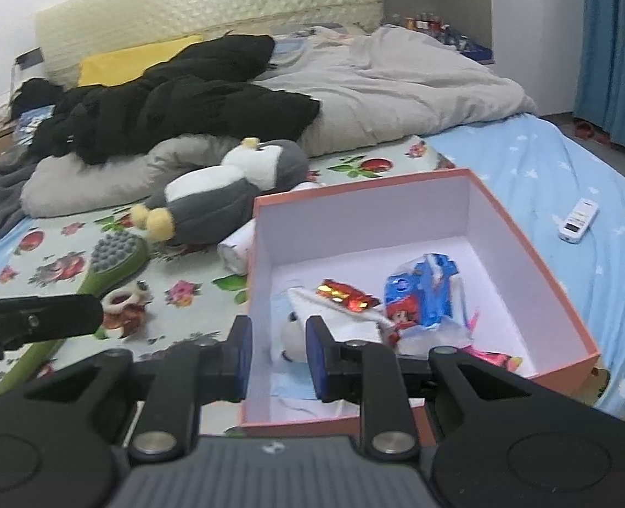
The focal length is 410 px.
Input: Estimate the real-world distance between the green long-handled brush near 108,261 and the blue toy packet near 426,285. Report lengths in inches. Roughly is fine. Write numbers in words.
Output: nineteen inches
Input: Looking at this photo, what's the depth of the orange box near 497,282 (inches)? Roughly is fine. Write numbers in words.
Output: twenty inches
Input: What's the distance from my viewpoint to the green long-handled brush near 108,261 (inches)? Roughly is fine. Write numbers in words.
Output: twenty-four inches
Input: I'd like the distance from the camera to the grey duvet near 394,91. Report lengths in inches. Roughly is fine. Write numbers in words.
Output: thirty-seven inches
